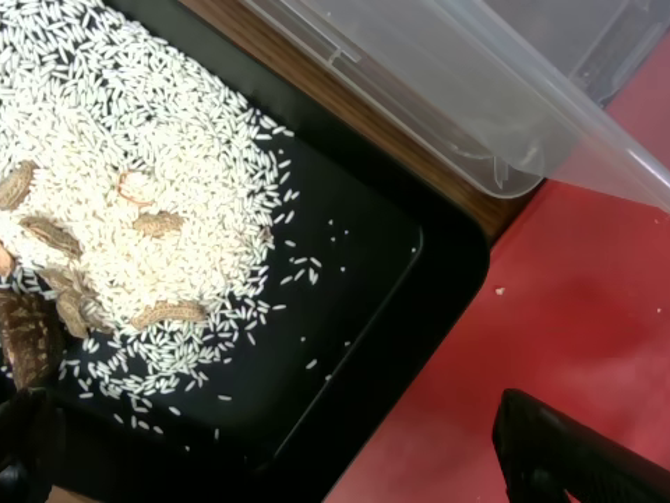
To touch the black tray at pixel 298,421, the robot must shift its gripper 0.4 inches to the right, 4.6 inches down and 4.2 inches forward.
